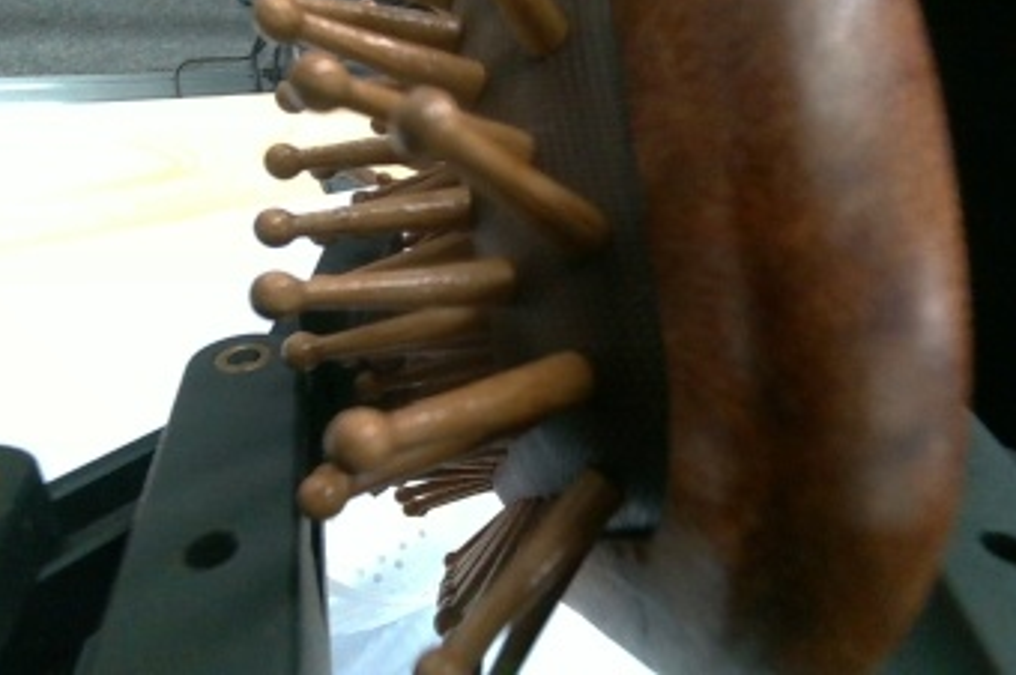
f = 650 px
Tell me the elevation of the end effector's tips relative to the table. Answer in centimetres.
The tool tip's height over the table is 19.0cm.

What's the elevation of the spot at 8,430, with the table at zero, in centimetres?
Measured up from the table, the spot at 8,430 is at 0.0cm.

